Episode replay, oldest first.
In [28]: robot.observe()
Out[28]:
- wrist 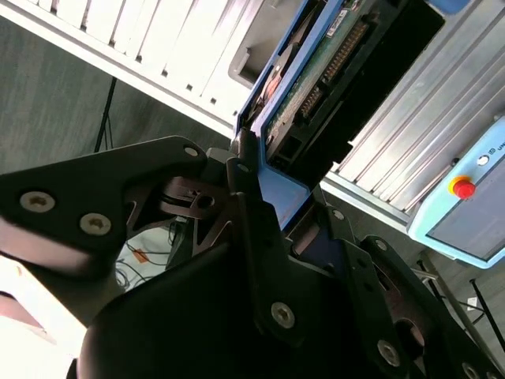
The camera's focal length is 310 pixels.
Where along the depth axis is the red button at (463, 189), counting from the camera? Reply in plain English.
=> The red button at (463, 189) sits 0.483 m from the camera.
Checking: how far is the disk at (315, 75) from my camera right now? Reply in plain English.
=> The camera sees the disk at (315, 75) at a depth of 0.121 m.
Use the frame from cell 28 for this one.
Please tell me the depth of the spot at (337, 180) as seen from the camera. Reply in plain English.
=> Looking through the camera, the spot at (337, 180) is about 0.543 m away.
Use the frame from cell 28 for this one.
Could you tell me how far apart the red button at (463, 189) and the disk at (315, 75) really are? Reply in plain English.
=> A straight line from the red button at (463, 189) to the disk at (315, 75) would be 0.476 m long.
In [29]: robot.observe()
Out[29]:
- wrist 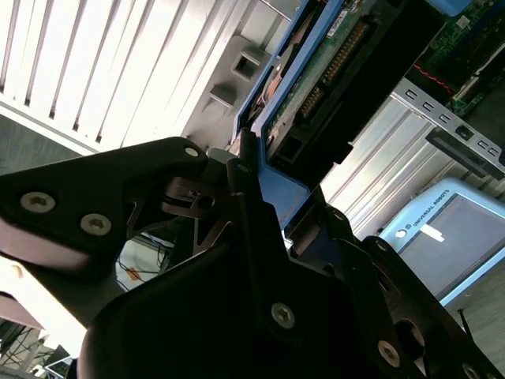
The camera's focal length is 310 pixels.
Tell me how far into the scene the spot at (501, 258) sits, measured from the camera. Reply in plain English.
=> The image puts the spot at (501, 258) at a depth of 0.564 m.
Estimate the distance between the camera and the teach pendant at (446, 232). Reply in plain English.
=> Along the camera's viewing axis, the teach pendant at (446, 232) is 0.545 m out.
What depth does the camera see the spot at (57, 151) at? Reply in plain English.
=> The spot at (57, 151) lies at roughly 1.445 m from the camera.
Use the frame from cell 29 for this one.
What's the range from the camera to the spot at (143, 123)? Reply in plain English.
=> Measured from the camera, the spot at (143, 123) is 0.502 m away.
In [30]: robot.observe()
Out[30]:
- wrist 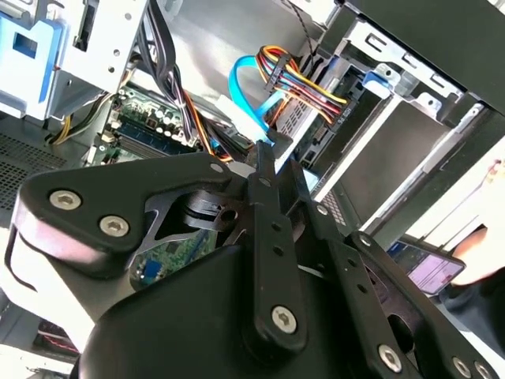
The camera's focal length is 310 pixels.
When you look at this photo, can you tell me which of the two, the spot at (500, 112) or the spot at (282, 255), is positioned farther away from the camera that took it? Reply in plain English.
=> As for the spot at (500, 112) and the spot at (282, 255), the farther away is the spot at (500, 112).
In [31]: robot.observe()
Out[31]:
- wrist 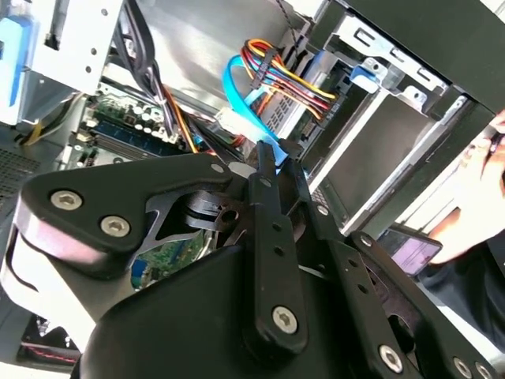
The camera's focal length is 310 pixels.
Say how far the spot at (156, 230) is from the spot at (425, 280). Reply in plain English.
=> A straight line from the spot at (156, 230) to the spot at (425, 280) would be 0.697 m long.
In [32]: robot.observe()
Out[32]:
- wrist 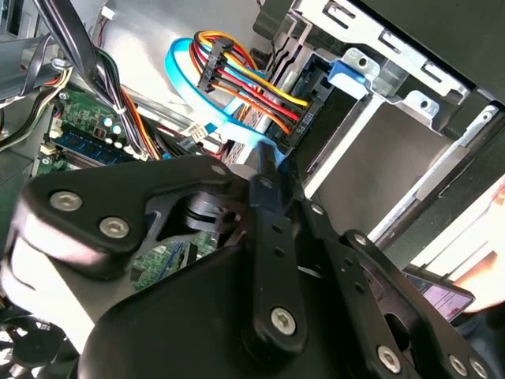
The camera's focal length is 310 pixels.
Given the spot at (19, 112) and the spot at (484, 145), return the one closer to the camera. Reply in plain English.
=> From the camera's viewpoint, the closer of the spot at (19, 112) and the spot at (484, 145) is the spot at (484, 145).
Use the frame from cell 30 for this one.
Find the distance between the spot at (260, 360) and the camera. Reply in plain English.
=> The image puts the spot at (260, 360) at a depth of 0.061 m.
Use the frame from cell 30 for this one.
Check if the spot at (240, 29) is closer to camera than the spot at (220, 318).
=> No
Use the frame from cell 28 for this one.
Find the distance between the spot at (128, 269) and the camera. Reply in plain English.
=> Relative to the camera, the spot at (128, 269) sits at a depth of 1.587 m.
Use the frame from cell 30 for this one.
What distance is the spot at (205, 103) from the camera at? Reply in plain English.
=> Looking through the camera, the spot at (205, 103) is about 0.352 m away.
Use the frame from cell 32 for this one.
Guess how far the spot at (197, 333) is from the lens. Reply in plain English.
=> From where the picture was taken, the spot at (197, 333) is about 0.062 m away.
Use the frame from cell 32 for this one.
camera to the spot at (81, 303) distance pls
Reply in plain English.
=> The depth at the spot at (81, 303) is 0.062 m.
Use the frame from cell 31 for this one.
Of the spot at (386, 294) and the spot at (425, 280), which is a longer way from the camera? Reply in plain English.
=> Depth comparison of the spot at (386, 294) and the spot at (425, 280): the farther is the spot at (425, 280).
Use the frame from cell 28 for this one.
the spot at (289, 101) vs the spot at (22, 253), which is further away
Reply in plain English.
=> Comparing the spot at (22, 253) and the spot at (289, 101), the more distant object is the spot at (289, 101).
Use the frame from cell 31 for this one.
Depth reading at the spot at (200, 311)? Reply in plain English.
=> The image puts the spot at (200, 311) at a depth of 0.065 m.
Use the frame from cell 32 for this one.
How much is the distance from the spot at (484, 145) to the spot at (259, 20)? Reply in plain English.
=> A straight line from the spot at (484, 145) to the spot at (259, 20) would be 0.111 m long.
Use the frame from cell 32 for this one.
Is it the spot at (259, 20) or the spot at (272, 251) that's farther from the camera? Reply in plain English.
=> Between the spot at (259, 20) and the spot at (272, 251), the greater distance from the camera belongs to the spot at (259, 20).
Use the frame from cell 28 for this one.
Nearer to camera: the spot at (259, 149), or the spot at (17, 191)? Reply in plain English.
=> Measured from the camera, the closer of the spot at (259, 149) and the spot at (17, 191) is the spot at (17, 191).
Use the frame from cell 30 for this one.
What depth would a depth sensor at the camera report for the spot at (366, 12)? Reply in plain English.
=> The distance between the lens and the spot at (366, 12) is 0.155 m.
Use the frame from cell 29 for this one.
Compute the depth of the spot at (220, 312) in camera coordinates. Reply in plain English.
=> The camera's distance to the spot at (220, 312) comes out to 0.067 m.
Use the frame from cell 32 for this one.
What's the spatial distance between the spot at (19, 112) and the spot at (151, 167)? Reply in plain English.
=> The real-world distance between the spot at (19, 112) and the spot at (151, 167) is approximately 0.278 m.
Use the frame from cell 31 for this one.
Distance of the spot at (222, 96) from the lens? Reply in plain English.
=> The spot at (222, 96) appears at a camera distance of 0.344 m.
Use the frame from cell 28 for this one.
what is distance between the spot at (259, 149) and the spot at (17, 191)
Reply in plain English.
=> From the spot at (259, 149) to the spot at (17, 191) it is 0.091 m.
